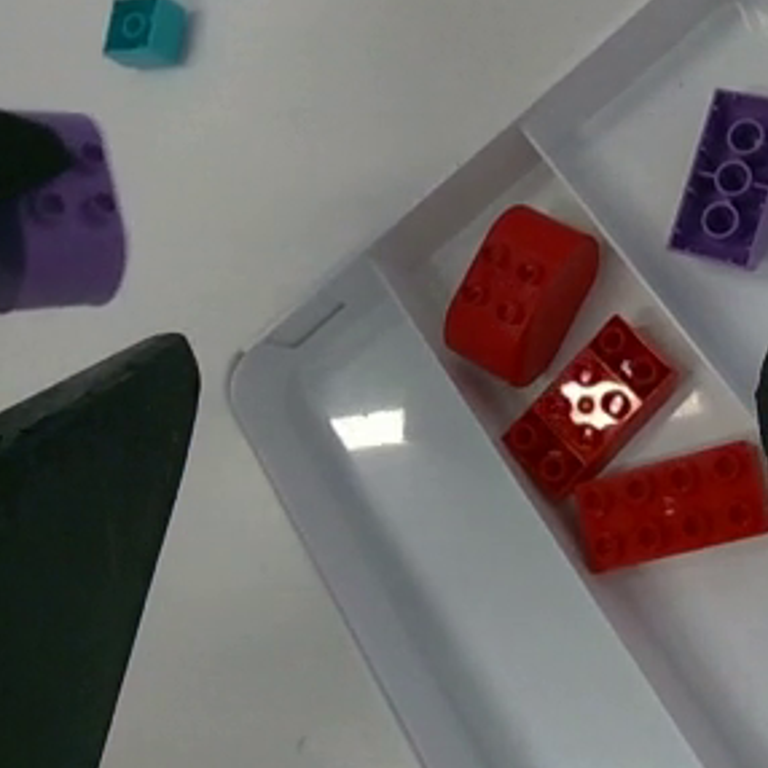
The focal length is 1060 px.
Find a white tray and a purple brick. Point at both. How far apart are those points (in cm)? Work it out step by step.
White tray: at (610, 726), depth: about 36.8 cm
Purple brick: at (731, 202), depth: about 38.0 cm
Offset in the image plane: about 18.9 cm
Depth offset = 38.0 - 36.8 = 1.2 cm
Total distance = sqrt(offset in the image plane^2 + depth offset^2) = sqrt(18.9^2 + 1.2^2) = 18.9 cm
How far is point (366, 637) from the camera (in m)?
0.383
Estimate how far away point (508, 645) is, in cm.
38.9
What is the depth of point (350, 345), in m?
0.445
